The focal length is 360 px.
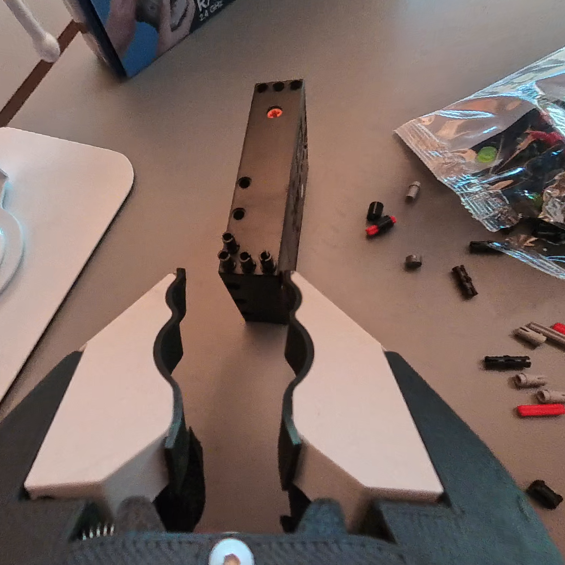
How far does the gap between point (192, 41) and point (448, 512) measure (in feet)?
1.141

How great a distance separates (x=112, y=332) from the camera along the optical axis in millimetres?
93

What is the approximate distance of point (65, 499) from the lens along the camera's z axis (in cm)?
5.3

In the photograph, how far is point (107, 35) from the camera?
25.9cm

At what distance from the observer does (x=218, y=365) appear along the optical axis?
0.182m

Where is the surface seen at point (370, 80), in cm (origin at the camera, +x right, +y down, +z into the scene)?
(5.2, -12.8, 25.8)

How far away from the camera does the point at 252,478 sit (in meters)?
0.158

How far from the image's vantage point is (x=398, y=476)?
0.065m

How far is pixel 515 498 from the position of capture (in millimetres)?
64

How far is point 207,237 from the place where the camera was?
0.218 meters

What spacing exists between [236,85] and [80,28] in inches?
5.27

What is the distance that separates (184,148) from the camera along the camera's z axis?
0.827ft

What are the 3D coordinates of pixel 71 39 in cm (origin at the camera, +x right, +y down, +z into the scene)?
(-19.8, -22.0, 32.6)

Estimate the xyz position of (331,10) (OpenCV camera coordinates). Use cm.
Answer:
(3.0, -19.8, 29.4)
